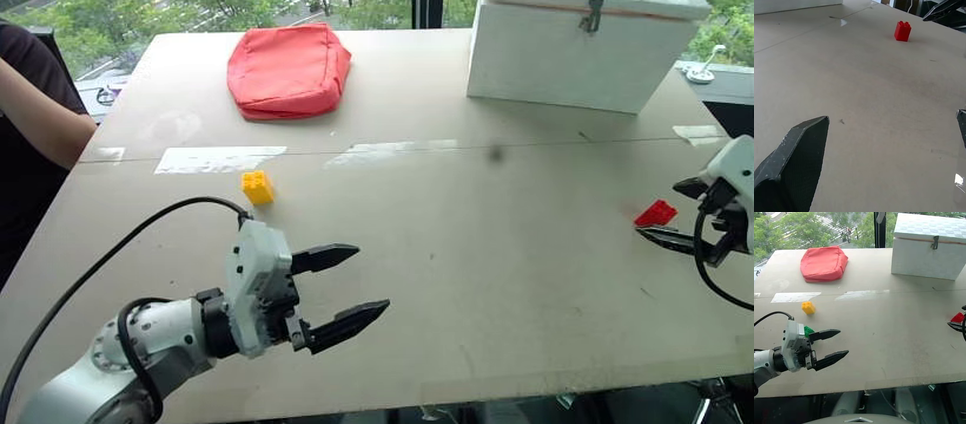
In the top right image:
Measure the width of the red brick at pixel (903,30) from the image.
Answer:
3.9 cm
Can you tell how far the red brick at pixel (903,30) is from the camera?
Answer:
44.9 cm
